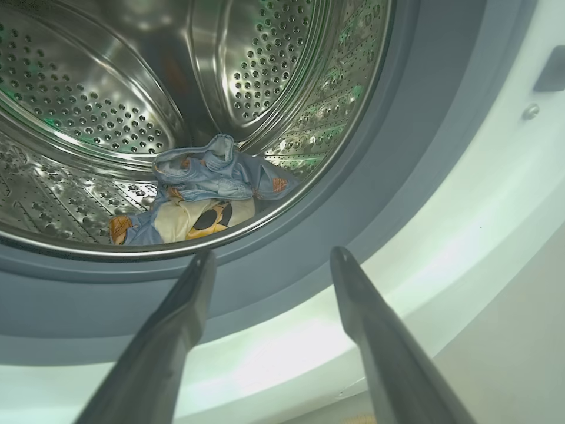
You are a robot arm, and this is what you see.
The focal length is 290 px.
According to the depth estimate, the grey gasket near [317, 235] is 18.4 centimeters from the camera.
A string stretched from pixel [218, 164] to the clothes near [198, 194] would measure 4.4 centimeters.
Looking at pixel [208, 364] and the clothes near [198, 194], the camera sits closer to pixel [208, 364].
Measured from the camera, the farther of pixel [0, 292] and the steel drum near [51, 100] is the steel drum near [51, 100].
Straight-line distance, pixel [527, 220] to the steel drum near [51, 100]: 51.1 centimeters.
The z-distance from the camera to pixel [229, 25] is 37.0 centimeters.
